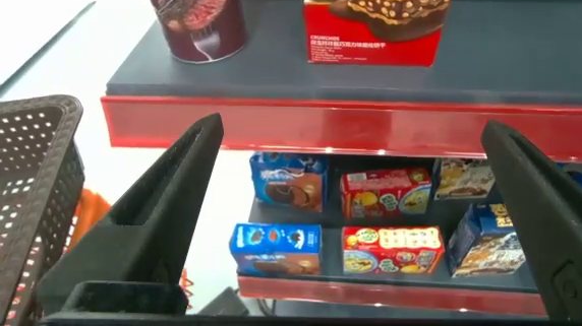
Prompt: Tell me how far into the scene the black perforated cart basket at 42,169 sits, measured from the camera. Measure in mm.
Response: 267 millimeters.

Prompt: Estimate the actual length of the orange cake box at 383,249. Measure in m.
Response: 0.15 meters.

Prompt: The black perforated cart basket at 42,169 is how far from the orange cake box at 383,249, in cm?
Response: 41 centimeters.

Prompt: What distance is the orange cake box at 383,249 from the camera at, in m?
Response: 0.50 meters.

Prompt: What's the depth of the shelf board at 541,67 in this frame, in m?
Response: 0.25 meters.

